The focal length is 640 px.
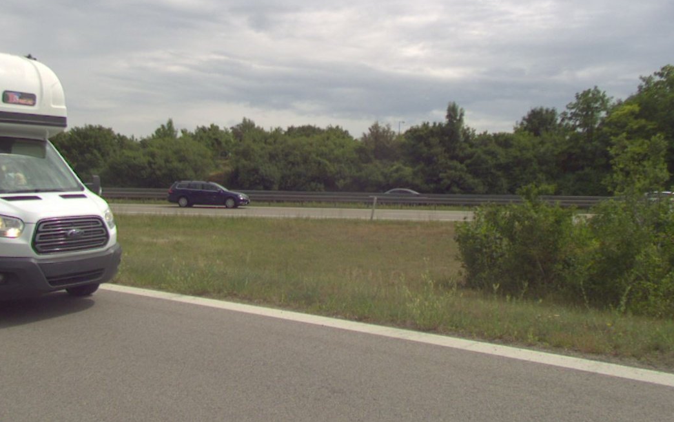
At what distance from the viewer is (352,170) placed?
60007 mm

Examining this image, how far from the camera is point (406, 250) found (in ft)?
71.1

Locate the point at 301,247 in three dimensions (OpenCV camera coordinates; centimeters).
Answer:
(-115, 114, 2077)

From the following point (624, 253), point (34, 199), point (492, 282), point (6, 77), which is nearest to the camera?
point (34, 199)

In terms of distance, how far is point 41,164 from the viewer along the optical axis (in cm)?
828

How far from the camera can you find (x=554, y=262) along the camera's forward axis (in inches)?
539

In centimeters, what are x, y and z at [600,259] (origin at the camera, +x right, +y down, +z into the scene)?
(498, 87, 1286)

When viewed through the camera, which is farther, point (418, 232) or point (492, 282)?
point (418, 232)

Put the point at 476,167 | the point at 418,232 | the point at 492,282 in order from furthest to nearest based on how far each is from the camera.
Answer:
the point at 476,167
the point at 418,232
the point at 492,282

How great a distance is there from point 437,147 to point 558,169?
10.7 metres

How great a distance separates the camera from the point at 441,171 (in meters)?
58.1

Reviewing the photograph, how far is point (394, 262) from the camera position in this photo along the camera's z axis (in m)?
19.0

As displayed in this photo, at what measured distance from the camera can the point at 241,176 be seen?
5773 centimetres

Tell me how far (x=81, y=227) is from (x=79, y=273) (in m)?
0.54

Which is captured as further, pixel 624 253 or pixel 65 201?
pixel 624 253

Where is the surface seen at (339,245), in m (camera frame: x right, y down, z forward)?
(0.04, 1.12, 22.15)

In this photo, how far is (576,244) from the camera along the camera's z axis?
42.1ft

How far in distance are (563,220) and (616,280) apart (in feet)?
4.73

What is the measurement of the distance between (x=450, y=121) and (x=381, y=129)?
21.8ft

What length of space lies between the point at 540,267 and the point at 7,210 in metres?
10.3

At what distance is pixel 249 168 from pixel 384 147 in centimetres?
1367

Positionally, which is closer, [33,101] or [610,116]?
[33,101]

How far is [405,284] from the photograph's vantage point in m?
15.2
